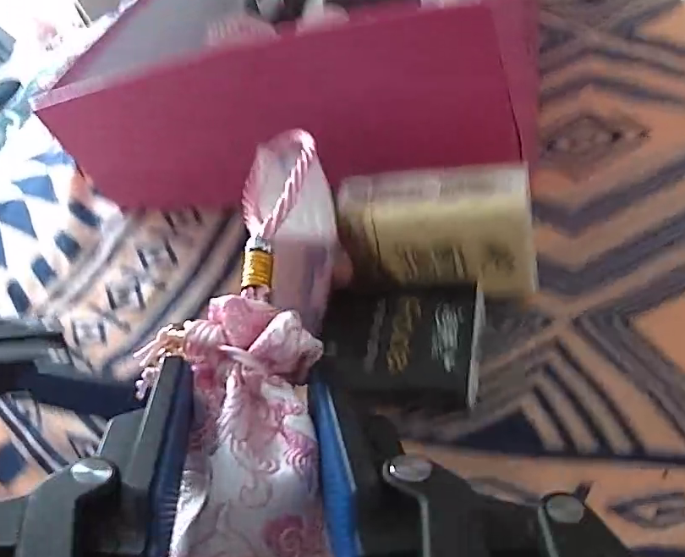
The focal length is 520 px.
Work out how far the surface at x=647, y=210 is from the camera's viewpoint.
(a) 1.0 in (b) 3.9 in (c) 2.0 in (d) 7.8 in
d
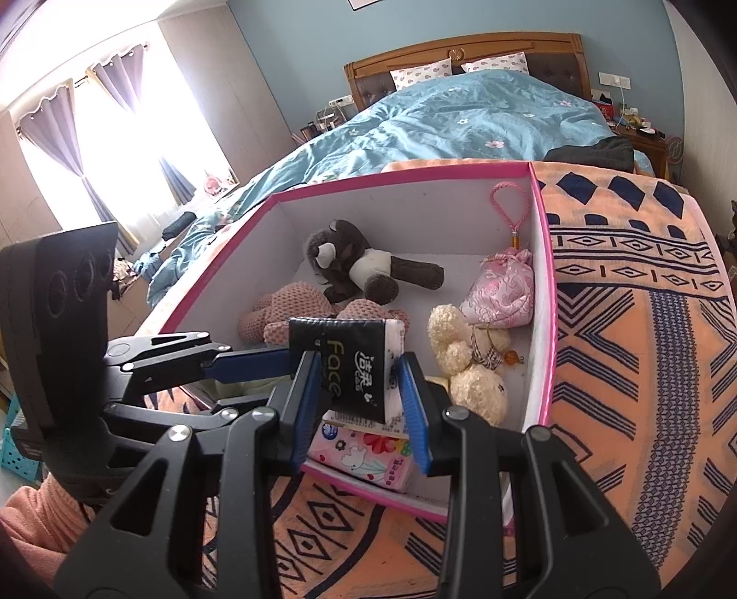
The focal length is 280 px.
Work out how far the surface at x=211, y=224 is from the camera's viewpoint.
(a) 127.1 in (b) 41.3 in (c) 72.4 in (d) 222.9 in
b
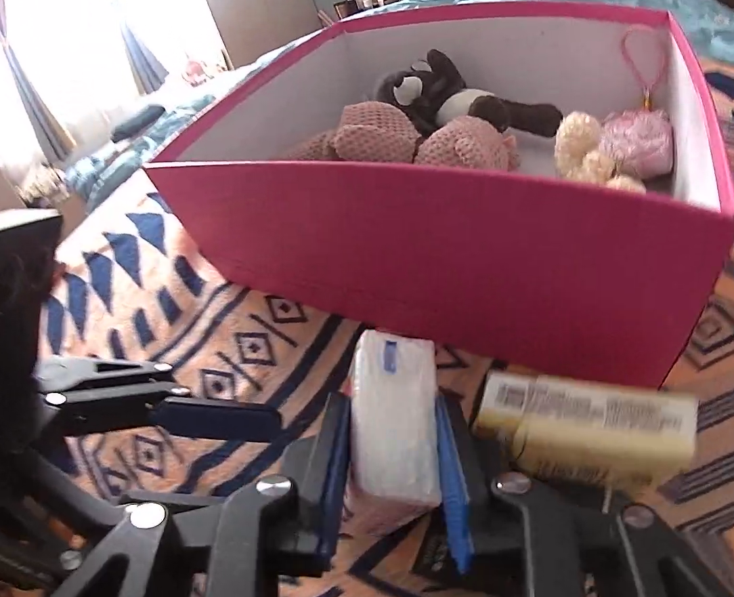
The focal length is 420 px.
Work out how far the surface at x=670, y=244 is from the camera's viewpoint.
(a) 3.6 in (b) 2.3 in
a
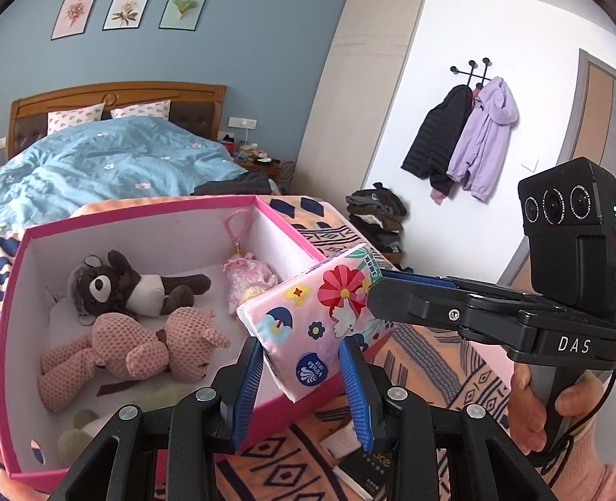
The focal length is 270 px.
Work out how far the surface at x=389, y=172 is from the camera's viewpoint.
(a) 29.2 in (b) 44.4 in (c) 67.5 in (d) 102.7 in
c
